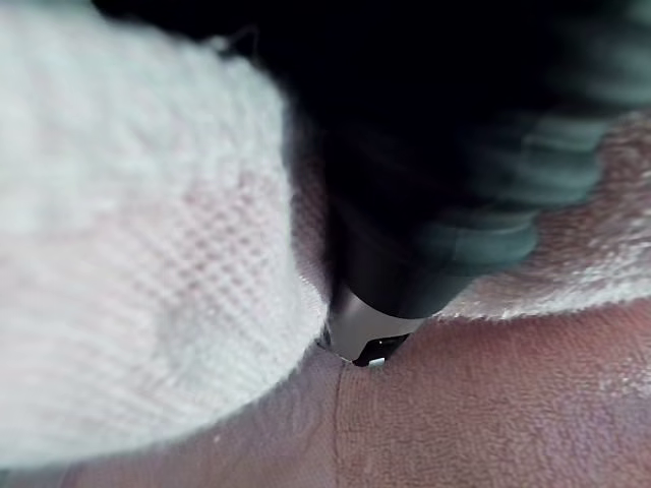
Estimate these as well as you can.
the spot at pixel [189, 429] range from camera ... 3.1 inches
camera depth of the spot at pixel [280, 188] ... 2.7 inches
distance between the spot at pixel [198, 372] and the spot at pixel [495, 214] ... 2.9 inches
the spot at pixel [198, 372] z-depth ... 2.8 inches
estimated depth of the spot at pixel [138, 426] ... 2.6 inches
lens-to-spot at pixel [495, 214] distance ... 2.5 inches
